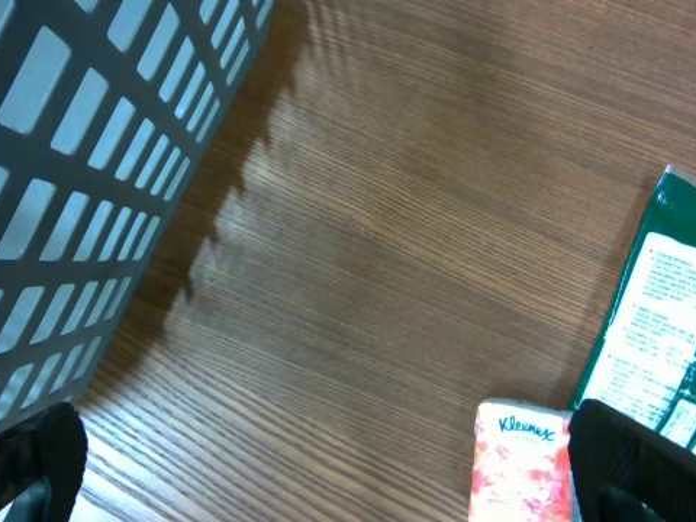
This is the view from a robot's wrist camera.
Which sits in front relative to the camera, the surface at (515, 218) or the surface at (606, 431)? surface at (606, 431)
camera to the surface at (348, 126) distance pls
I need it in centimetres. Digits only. 30.8
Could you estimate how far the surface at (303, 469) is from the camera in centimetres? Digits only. 29.5
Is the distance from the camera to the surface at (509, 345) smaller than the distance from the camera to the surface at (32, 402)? no
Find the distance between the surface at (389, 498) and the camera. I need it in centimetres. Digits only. 29.4
